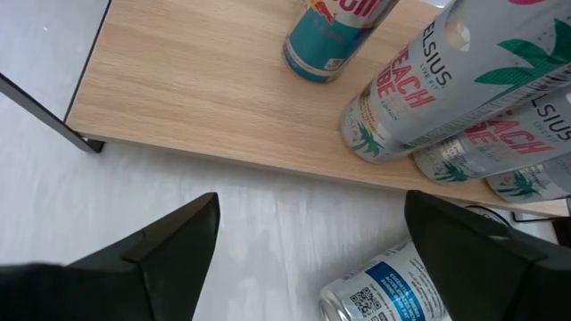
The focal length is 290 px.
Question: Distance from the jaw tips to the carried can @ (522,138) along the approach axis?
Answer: approximately 5.1 centimetres

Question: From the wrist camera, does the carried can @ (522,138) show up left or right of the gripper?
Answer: right

